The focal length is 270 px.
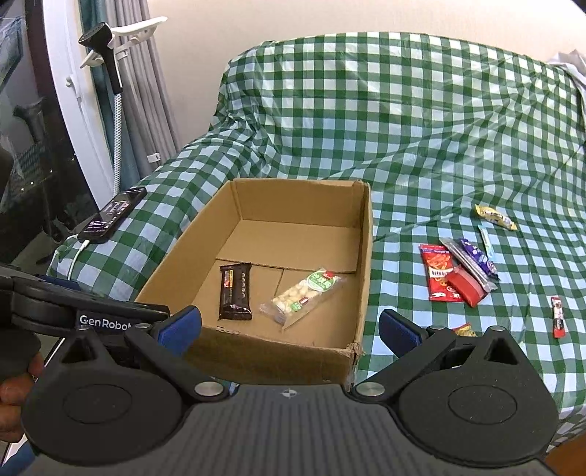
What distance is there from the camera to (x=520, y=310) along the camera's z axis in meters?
0.336

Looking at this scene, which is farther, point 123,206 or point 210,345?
point 123,206

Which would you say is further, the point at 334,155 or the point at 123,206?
the point at 334,155

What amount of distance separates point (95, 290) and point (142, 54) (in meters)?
0.957

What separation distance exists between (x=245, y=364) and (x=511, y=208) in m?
0.710

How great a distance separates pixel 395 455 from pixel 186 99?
47.35 inches

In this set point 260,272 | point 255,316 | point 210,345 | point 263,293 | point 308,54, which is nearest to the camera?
point 210,345

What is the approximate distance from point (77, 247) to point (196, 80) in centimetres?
84.9

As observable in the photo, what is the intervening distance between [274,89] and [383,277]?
23.14 inches

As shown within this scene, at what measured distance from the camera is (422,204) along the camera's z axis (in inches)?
23.33

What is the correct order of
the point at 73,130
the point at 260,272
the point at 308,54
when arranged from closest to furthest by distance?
the point at 260,272, the point at 308,54, the point at 73,130

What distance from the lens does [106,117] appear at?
0.756 m

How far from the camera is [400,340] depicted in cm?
10.4

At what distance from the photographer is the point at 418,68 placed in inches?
21.92

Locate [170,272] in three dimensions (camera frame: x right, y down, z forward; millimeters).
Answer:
(-175, 41, 374)

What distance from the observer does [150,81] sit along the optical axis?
83.3 cm

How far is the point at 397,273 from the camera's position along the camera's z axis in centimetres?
46.3

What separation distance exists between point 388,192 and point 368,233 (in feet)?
1.044

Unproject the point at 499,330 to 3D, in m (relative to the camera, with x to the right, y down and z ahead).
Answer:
(0.075, 0.031, 0.074)

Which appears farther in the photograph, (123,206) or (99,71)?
(99,71)

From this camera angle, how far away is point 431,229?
537mm

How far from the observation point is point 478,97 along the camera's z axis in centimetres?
52.6

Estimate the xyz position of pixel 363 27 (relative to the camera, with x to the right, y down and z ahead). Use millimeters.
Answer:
(220, -657, 615)
